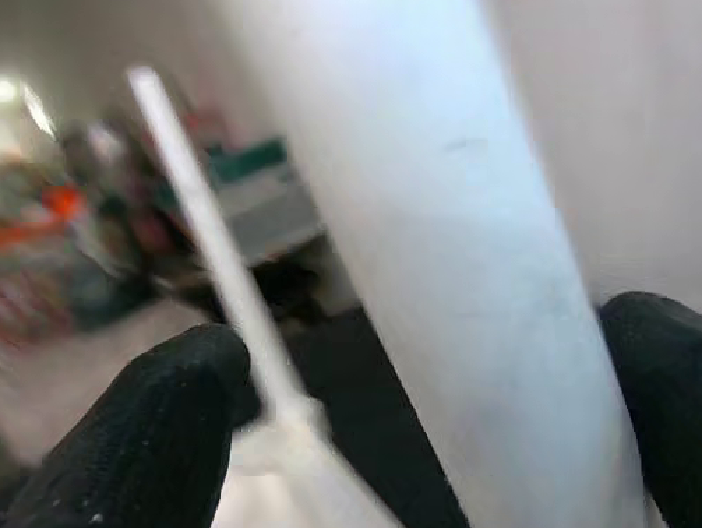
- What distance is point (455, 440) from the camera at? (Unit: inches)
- 2.9 inches.
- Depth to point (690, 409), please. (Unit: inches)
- 2.7 inches.
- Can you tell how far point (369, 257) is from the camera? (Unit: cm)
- 6.9 centimeters.
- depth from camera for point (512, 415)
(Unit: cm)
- 6.8 centimeters.
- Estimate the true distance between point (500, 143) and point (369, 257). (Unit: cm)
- 2.0 centimeters.
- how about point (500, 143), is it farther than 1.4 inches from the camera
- Yes.
